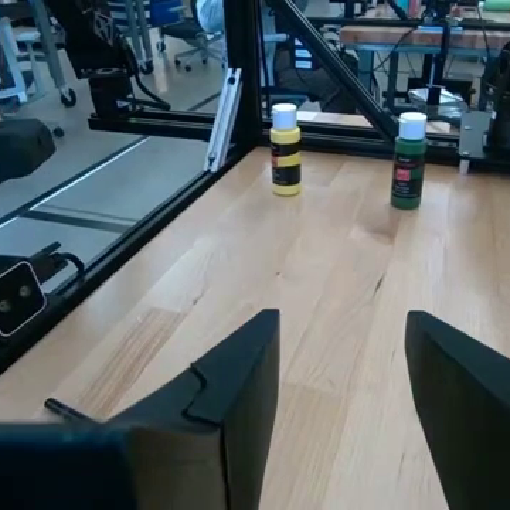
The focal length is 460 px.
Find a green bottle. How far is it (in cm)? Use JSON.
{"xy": [411, 160], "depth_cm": 47.9}
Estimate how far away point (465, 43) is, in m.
1.660
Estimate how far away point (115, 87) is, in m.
0.708
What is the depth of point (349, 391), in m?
0.297
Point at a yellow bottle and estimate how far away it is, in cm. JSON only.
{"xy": [285, 149], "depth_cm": 50.9}
